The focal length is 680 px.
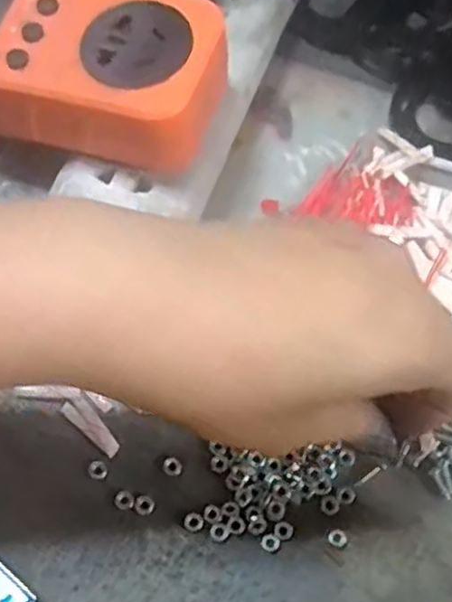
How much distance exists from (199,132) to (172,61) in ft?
0.092

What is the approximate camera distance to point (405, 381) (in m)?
0.186

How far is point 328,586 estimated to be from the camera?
0.813 ft

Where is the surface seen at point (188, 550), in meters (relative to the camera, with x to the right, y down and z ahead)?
(-0.014, 0.096, 0.250)

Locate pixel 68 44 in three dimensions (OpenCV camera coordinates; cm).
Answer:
(-6.0, -9.5, 27.7)

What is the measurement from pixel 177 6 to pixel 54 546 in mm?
209

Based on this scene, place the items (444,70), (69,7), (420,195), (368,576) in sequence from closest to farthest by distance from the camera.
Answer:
1. (368,576)
2. (69,7)
3. (420,195)
4. (444,70)

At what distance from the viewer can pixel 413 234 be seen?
310 millimetres

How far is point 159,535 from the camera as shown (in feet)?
0.826

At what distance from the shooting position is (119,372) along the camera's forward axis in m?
0.166

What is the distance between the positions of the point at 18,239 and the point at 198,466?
0.133 metres

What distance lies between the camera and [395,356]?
0.180 metres

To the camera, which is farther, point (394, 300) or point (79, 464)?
point (79, 464)

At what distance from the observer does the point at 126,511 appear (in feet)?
0.834

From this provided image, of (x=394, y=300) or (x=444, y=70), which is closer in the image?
(x=394, y=300)

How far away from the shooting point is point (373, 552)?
10.04 inches

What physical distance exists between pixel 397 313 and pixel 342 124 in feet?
0.614

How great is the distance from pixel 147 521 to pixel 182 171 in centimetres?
14.1

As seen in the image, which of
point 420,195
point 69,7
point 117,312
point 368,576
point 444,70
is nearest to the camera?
point 117,312

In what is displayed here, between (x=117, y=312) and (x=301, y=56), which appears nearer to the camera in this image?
(x=117, y=312)

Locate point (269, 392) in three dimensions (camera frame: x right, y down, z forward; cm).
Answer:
(1.1, 2.4, 17.6)

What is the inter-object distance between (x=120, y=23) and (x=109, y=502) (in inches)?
7.24

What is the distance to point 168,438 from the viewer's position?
269 mm
